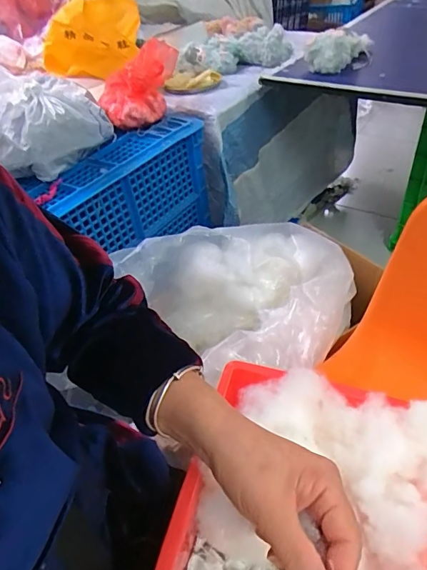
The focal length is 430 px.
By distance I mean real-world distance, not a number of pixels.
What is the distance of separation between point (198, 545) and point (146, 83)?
2.463 feet

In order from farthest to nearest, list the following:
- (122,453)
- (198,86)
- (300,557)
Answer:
(198,86), (122,453), (300,557)

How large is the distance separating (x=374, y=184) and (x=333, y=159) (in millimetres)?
213

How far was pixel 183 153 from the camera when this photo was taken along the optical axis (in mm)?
845

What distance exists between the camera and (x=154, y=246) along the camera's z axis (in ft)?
2.26

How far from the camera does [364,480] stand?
1.261ft

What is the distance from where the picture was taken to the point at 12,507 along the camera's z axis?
0.27m

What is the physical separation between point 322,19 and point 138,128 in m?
1.81

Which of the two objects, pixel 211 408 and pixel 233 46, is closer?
pixel 211 408

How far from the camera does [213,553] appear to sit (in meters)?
0.42

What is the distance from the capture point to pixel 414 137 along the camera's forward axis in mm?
1814

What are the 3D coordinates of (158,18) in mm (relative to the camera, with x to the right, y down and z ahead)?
(-193, -941, 1507)

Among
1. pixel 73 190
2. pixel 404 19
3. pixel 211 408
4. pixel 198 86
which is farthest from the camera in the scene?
pixel 404 19

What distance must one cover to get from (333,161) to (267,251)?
77.2 centimetres

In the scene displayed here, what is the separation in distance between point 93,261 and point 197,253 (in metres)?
0.38

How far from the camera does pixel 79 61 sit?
0.94 m

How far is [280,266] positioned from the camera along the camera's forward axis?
0.77 metres

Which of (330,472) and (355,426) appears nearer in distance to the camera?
(330,472)

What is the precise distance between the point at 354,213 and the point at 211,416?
1291mm

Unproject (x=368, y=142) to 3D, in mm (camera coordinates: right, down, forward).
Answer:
(720, -661, 1981)

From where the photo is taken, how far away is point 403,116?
179.5 cm

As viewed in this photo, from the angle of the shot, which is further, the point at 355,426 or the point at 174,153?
the point at 174,153

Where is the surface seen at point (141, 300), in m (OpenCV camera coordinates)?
(-0.076, 0.016, 0.446)
